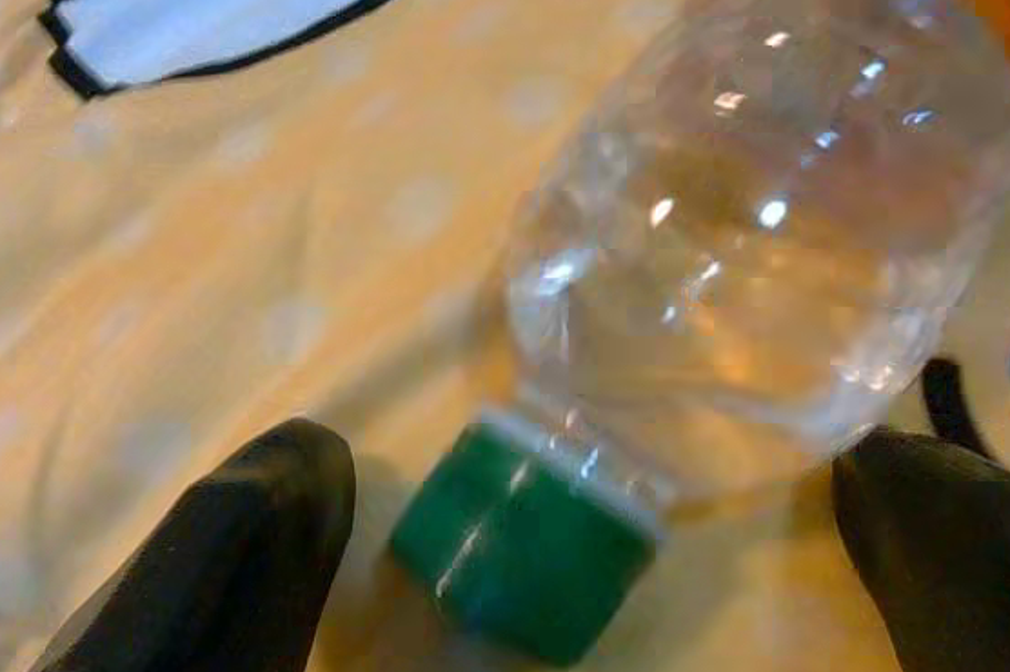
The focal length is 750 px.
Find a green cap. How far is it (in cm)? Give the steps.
Position in the image: (524, 543)
Edge pixels: (425, 483), (613, 617)
Apparent size = √((613 − 425)² + (617 − 483)²) = 231 px
Real size ≈ 2.9 cm
Depth = focal length × real size / apparent size = 750 × 2.9 / 231 = 9.4 cm
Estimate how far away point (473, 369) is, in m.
0.111
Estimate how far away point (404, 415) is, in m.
0.111
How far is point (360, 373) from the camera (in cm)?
11.4
